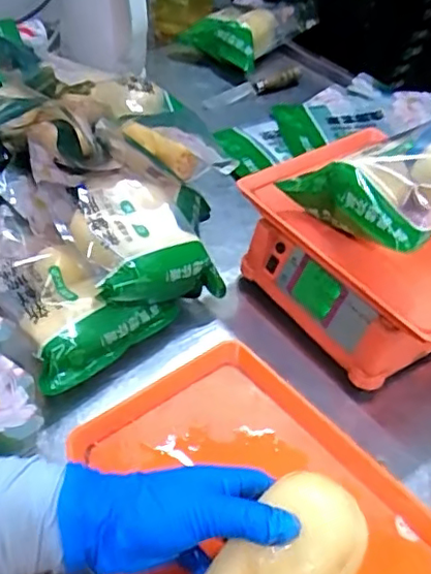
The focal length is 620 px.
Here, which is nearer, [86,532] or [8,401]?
[86,532]

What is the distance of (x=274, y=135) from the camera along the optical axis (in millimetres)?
1105

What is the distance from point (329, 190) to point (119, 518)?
0.463 m

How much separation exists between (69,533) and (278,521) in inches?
4.65

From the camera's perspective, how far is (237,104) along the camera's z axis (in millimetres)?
1180

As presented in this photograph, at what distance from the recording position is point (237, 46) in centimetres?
121.3

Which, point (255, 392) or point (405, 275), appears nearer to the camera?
point (255, 392)

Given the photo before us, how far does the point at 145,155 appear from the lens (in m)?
0.832

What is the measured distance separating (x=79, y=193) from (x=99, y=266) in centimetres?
9.7

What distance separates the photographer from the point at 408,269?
0.740 m

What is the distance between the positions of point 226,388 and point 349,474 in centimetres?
12.5

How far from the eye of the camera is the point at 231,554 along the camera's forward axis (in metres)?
0.352

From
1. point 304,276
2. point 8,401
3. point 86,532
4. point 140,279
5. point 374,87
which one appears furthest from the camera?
point 374,87

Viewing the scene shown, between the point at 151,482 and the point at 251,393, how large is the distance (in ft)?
0.655

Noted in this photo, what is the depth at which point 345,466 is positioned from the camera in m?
0.514

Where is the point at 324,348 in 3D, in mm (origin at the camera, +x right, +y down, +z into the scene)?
(124, 73, 735)

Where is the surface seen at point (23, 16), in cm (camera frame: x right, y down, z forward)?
(-35.6, -49.4, 117.9)

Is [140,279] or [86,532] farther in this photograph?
[140,279]

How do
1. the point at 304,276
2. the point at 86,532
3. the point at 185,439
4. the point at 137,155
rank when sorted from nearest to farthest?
the point at 86,532 → the point at 185,439 → the point at 304,276 → the point at 137,155

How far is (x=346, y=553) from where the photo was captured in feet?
1.174

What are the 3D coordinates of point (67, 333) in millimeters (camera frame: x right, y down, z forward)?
(-160, 51, 660)

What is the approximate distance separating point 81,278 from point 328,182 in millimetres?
294

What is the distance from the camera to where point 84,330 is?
2.190 ft
